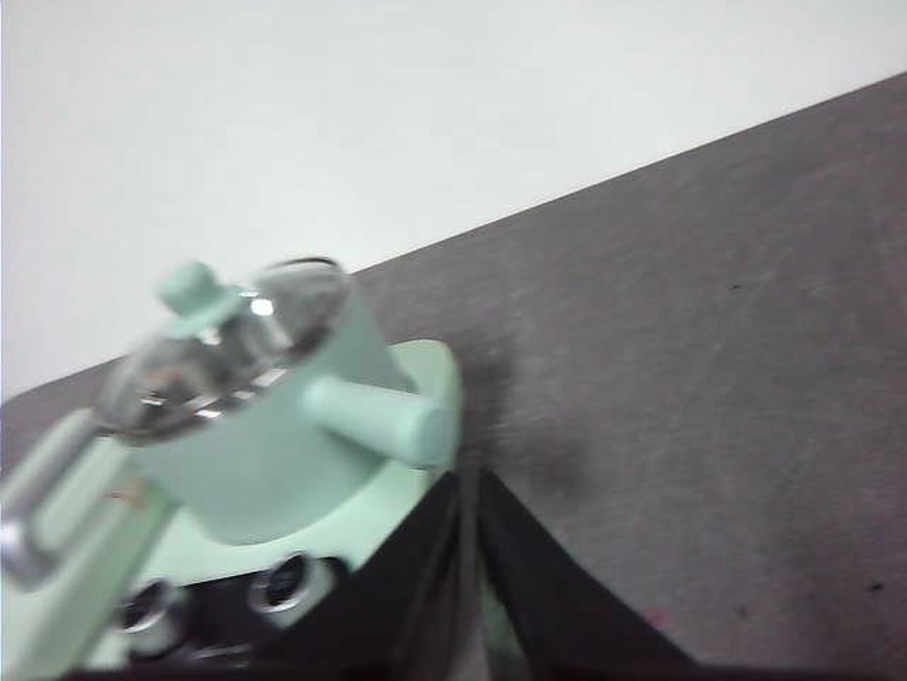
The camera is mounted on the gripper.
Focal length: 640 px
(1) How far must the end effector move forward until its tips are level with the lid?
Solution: 22.0 centimetres
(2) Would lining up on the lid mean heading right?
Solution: No
